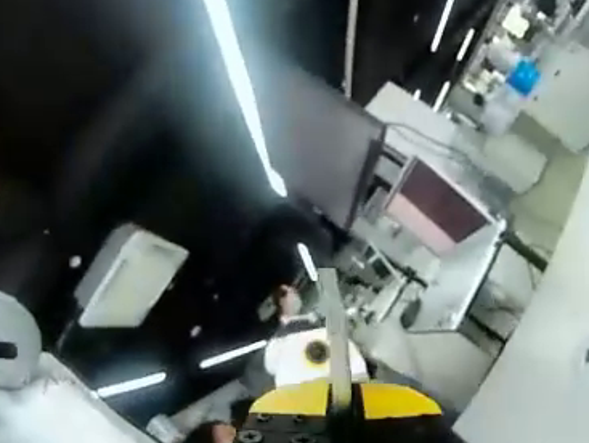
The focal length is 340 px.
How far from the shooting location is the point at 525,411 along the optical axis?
34.5 centimetres

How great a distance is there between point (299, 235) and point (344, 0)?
2973 millimetres

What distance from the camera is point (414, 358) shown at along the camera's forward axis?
151.7 cm

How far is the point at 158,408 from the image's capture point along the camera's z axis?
4.507m

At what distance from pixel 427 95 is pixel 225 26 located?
3.998 meters

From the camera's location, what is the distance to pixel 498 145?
313.1cm

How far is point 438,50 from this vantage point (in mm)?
4481

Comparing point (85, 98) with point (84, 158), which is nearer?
point (85, 98)

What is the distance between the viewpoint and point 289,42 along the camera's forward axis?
2.839 meters

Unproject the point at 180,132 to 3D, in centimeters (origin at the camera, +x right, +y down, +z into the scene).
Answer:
(-89.5, -68.2, 247.6)

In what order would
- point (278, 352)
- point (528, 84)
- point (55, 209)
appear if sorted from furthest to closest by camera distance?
point (528, 84) > point (55, 209) > point (278, 352)

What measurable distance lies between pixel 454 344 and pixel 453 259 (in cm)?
98.8

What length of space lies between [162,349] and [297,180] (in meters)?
3.943

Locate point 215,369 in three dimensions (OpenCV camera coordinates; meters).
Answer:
(-1.337, 2.365, 5.048)

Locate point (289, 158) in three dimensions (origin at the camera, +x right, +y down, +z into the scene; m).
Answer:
(-0.017, -0.188, 1.003)

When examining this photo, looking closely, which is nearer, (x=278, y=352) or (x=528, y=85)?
(x=278, y=352)

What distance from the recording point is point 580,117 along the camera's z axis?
1961 mm

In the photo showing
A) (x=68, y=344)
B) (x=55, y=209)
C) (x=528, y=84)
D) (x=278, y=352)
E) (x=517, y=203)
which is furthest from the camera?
(x=517, y=203)

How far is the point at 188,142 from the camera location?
260.4 cm

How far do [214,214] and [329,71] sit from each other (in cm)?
205.1

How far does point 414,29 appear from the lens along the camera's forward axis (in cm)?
408.1

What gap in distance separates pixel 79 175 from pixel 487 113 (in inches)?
150.26

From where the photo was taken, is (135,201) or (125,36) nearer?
(125,36)
